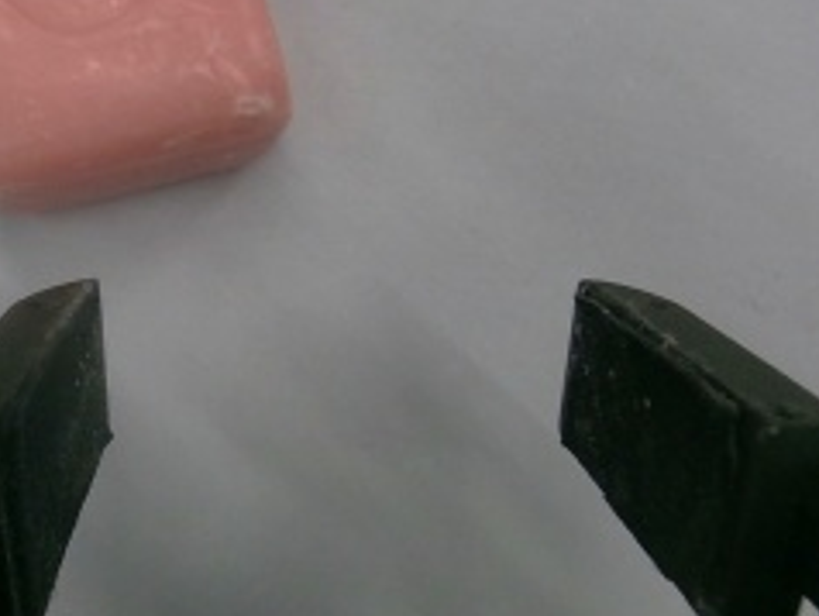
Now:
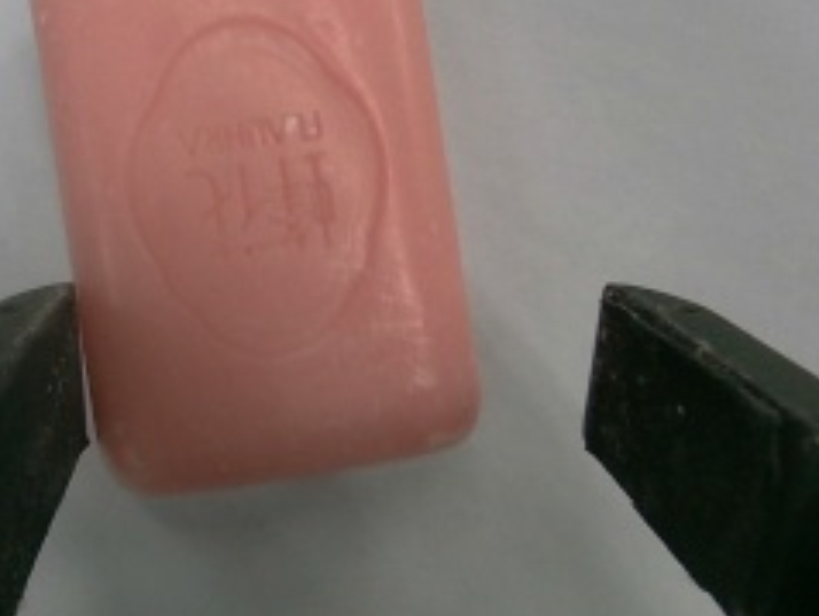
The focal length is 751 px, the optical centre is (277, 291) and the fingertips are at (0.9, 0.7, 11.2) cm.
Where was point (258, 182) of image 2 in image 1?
out of view
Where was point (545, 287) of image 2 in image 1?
[367, 50]
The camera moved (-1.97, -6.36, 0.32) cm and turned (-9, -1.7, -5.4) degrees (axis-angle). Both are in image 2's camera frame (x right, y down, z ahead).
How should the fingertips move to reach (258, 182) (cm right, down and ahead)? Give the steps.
Same point in image 1: out of view, so can't triangulate
Depth by eye ≈ 9.6 cm
Right of the camera = (x − centre x) × depth ÷ focal length = (258 − 277) × 9.6 ÷ 751 = -0.2 cm
Down from the camera = (y − centre y) × depth ÷ focal length = (182 − 291) × 9.6 ÷ 751 = -1.4 cm
Offset = (right, down, depth) − fingertips = (-0.2, -1.4, 9.6) − (0.9, 0.7, 11.2) = (-1.1, -2.1, -1.6) cm
Would the fingertips close on that exact spot? no
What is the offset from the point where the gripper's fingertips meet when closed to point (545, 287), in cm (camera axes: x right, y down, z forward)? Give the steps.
Same point in image 1: (367, 50)
Lens distortion: small
Without the rotation = (367, 50) rotated by (9, 1.7, 5.4) degrees = (426, -78)
Disparity in y = -78 − 287 = -365 px
Pixels from centre = -78 − 291 = -369 px
Depth = (focal length × move down − pixels from centre × move ahead) ÷ disparity = (751 × (-6.36) − (-369) × 0.32) ÷ (-365) = (-4776.36 − (-118.08)) ÷ (-365) = -4658.28 ÷ (-365) = 12.8 cm
Right of the camera = (x − centre x) × depth ÷ focal length = (545 − 277) × 12.8 ÷ 751 = 4.6 cm
Down from the camera = (y − centre y) × depth ÷ focal length = (287 − 291) × 12.8 ÷ 751 = -0.1 cm
Offset = (right, down, depth) − fingertips = (4.6, -0.1, 12.8) − (0.9, 0.7, 11.2) = (3.7, -0.8, 1.6) cm
Would the fingertips close on that exact spot? no
